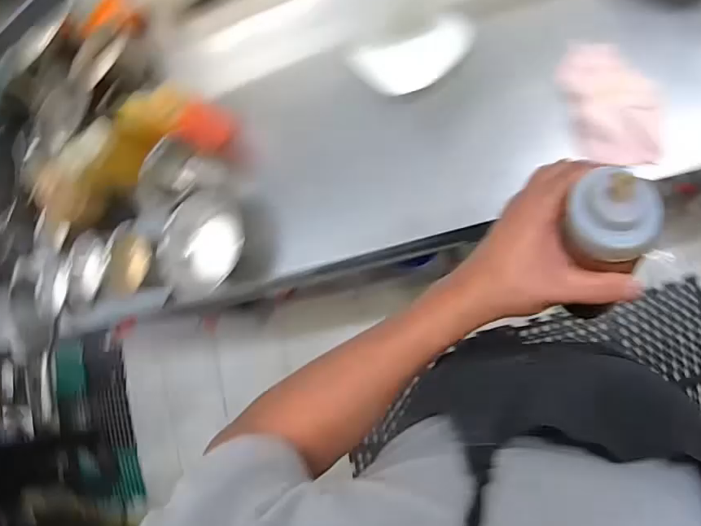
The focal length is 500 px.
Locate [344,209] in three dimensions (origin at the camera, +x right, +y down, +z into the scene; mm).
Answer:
(-10, -86, 801)

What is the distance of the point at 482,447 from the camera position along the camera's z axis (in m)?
0.24

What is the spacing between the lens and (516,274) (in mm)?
347

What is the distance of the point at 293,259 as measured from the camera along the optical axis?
0.82 m

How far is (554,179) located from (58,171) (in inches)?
31.17

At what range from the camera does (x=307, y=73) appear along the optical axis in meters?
0.80

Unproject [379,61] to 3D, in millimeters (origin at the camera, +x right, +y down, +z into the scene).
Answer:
(41, -288, 675)

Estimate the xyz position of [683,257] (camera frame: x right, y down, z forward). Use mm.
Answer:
(971, -6, 1227)

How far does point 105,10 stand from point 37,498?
2192 millimetres

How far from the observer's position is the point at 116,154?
0.76 metres

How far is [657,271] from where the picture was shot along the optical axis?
124.2cm

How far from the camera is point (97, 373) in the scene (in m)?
2.00

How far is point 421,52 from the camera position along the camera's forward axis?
66.7 centimetres

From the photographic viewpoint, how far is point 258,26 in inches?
32.90
